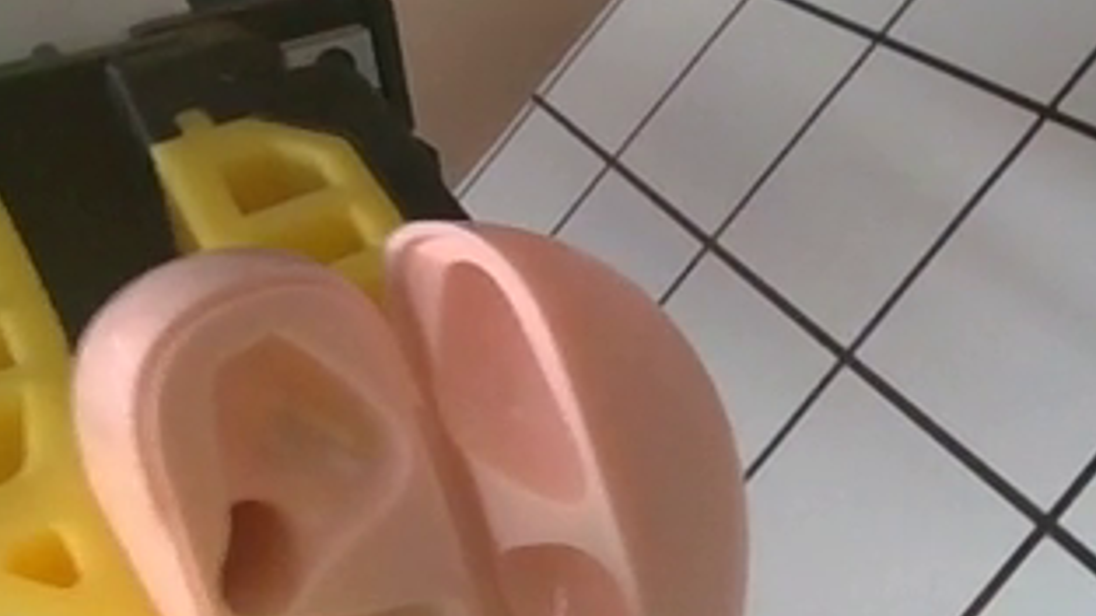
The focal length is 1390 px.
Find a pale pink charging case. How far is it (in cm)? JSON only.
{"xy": [470, 495], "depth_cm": 11.0}
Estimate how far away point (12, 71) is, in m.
0.157
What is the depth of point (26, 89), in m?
0.155
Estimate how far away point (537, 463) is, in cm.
10.4
